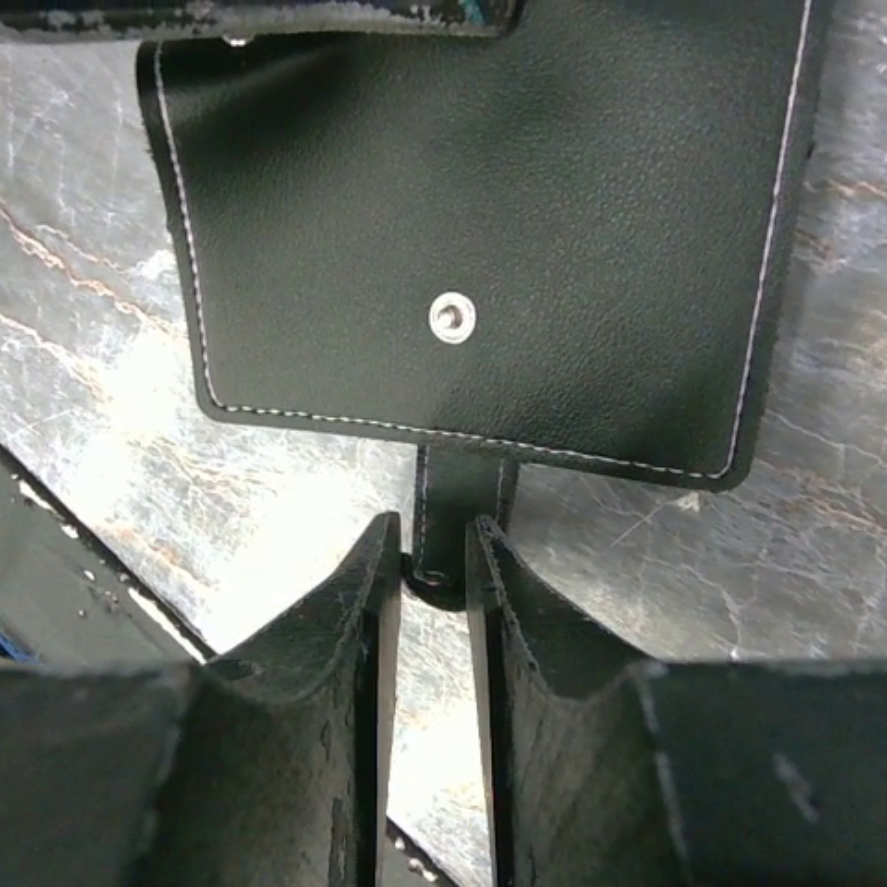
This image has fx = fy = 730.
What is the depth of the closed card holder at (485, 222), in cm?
12.6
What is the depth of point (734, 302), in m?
0.11
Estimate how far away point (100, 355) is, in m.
0.18
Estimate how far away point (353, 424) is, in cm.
13.7
